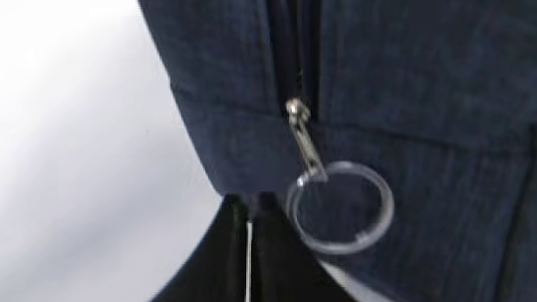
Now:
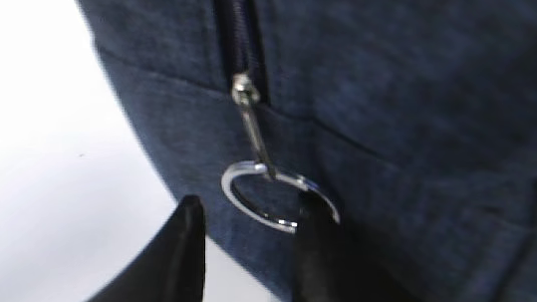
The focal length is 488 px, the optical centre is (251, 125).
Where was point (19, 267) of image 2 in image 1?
[120, 242]
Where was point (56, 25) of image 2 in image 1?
[118, 52]
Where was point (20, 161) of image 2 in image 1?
[107, 163]
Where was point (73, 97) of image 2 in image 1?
[141, 110]
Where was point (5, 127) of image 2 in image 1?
[90, 137]
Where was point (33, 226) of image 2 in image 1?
[126, 211]
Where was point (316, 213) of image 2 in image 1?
on the gripper
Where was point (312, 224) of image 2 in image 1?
on the gripper
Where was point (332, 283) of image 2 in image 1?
on the gripper
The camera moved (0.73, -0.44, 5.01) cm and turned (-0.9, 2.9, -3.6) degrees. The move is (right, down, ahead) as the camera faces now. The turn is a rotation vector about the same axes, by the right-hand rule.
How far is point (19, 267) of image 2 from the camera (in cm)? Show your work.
Same point in image 1: (120, 242)
Lens distortion: small
With the camera's turn undone = (120, 242) rotated by (0.9, -2.9, 3.6) degrees = (87, 226)
Disparity in x = 87 − 19 = 68 px
Pixels from centre = 87 − 251 = -164 px
Depth = (focal length × move right − pixels from centre × move ahead) / disparity = (488 × 0.73 − (-164) × 5.01) / 68 = (356.24 − (-821.64)) / 68 = 1177.88 / 68 = 17.3 cm
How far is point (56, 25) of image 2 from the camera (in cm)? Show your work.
Same point in image 1: (118, 52)
Lens distortion: small
With the camera's turn undone = (118, 52) rotated by (0.9, -2.9, 3.6) degrees = (96, 34)
Disparity in x = 96 − 56 = 40 px
Pixels from centre = 96 − 251 = -155 px
Depth = (focal length × move right − pixels from centre × move ahead) / disparity = (488 × 0.73 − (-155) × 5.01) / 40 = (356.24 − (-776.55)) / 40 = 1132.79 / 40 = 28.3 cm
